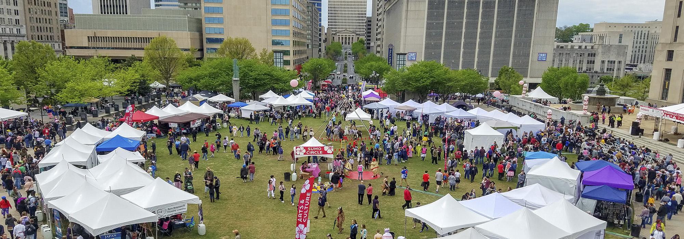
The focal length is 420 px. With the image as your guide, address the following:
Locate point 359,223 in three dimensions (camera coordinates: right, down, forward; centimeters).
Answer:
(67, 386, 1570)

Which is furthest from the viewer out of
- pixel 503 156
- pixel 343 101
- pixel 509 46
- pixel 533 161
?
pixel 509 46

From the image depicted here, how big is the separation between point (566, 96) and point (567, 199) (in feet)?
127

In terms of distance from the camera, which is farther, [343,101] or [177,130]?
[343,101]

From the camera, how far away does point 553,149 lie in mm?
26656

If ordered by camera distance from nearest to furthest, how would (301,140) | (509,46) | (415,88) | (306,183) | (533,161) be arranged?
(306,183) → (533,161) → (301,140) → (415,88) → (509,46)

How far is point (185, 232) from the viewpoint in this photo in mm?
14570

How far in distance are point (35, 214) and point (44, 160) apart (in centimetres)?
393

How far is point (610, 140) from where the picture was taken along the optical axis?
26.0m

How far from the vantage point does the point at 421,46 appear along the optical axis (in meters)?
79.7

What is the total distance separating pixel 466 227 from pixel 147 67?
52.6 meters

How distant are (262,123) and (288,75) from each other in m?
16.4

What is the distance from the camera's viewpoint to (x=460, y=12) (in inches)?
3002

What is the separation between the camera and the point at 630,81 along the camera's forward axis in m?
69.5

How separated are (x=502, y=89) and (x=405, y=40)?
72.6 ft

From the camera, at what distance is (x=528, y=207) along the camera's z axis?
14.8 m

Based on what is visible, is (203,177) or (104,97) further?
(104,97)

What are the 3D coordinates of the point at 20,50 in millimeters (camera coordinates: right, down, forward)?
(-34127, -7376, 44750)

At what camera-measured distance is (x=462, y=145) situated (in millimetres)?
24359

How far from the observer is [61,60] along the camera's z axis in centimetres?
4356

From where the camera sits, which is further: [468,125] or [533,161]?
[468,125]

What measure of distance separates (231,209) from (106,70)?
41.9m

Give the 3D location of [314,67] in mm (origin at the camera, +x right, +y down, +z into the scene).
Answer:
(-4798, -8920, 72688)
